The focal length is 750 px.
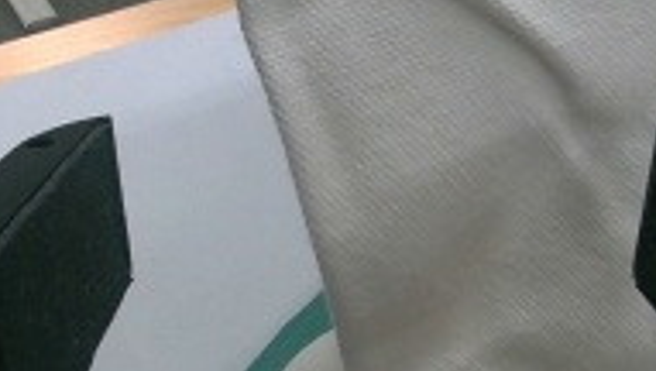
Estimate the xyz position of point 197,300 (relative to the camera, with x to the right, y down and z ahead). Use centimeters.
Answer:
(-5.7, 5.0, 32.5)

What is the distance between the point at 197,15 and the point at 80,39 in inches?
2.97

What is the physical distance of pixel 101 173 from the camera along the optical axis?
0.100 meters

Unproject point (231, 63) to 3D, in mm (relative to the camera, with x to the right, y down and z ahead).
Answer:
(-57, -72, 441)

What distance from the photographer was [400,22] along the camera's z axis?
0.382ft

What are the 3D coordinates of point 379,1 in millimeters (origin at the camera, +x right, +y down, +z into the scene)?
(8, -28, 114)

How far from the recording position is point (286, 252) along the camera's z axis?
347 mm

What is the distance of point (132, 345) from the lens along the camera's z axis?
0.307 m

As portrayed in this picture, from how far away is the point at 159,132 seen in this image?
39.6cm

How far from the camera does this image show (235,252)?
0.345 m

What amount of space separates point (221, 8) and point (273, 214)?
0.625 ft

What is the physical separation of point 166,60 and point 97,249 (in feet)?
1.174

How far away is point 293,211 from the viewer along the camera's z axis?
365mm

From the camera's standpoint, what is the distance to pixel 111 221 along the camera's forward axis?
4.03 inches

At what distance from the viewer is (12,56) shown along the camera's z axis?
45.8 cm

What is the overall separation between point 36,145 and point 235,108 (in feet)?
1.047
